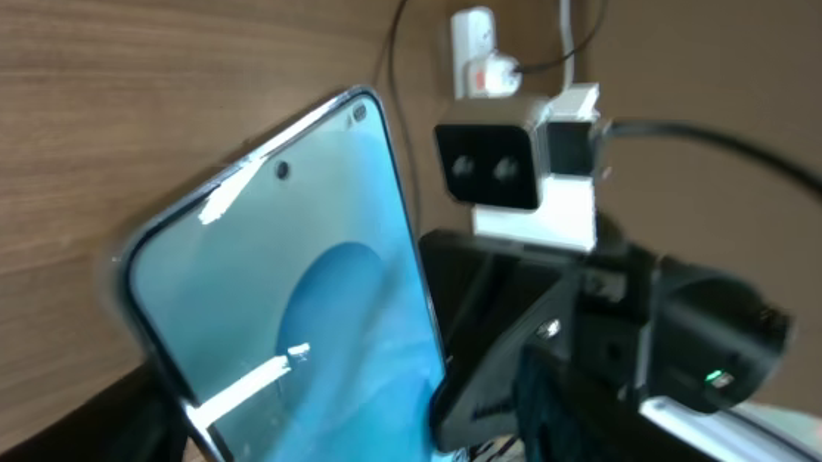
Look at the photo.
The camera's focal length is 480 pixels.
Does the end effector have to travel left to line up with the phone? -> yes
